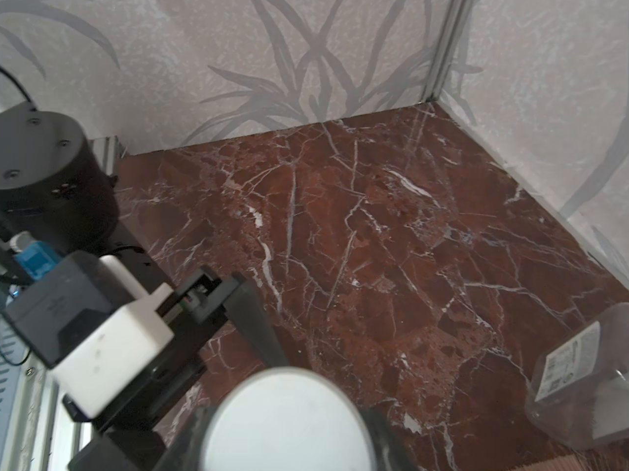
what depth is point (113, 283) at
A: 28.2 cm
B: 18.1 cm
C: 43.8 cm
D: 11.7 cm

D

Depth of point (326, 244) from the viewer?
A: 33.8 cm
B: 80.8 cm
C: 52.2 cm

C

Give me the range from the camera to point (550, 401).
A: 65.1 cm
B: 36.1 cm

B

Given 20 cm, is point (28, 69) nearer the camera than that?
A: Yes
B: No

B

